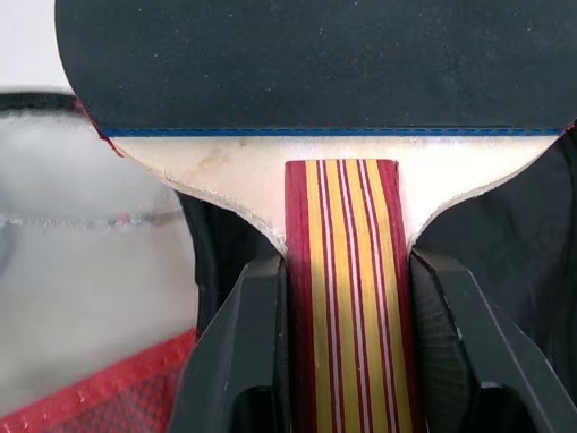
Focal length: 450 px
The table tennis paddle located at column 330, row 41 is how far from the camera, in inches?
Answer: 4.4 inches, roughly.
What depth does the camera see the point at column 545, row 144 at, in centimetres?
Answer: Estimated at 10.8 centimetres.
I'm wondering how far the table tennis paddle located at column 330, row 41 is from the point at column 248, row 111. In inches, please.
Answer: It's about 1.1 inches.
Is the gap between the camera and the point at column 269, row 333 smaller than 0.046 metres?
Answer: nope
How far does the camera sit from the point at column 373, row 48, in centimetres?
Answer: Roughly 11.1 centimetres from the viewpoint.
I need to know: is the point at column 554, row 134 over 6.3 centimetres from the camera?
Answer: yep
